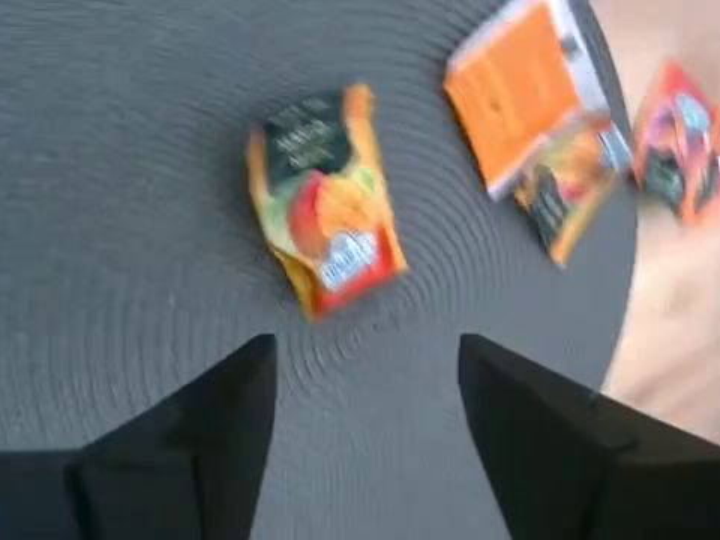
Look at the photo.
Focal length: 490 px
[INFO] the orange tea packet left-right relation to gripper: left
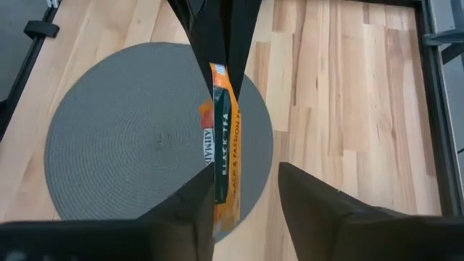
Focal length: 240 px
[INFO] the disc at (x=116, y=138) left-right relation to gripper: left
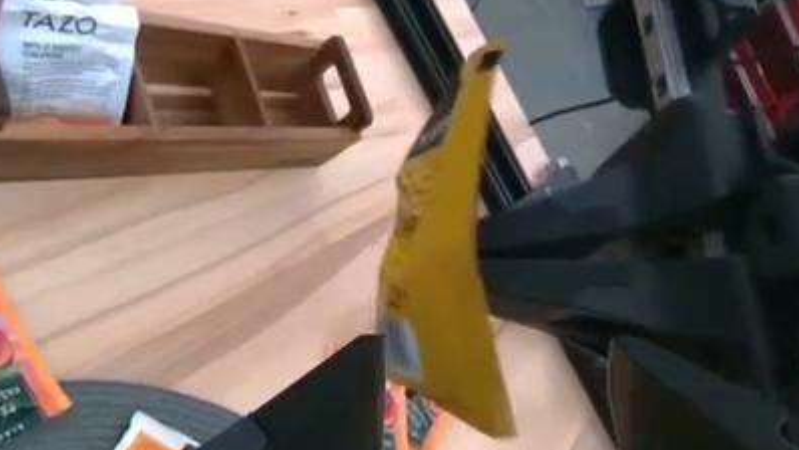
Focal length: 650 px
[INFO] the wooden compartment tray at (x=245, y=89) left-right relation to gripper: left
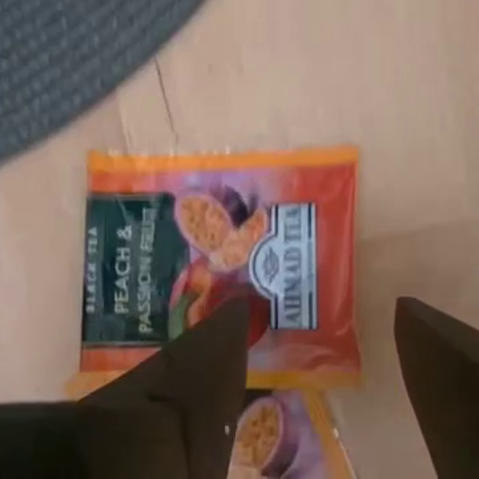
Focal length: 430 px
[INFO] the orange packet at (x=218, y=266) left-right relation to gripper: left
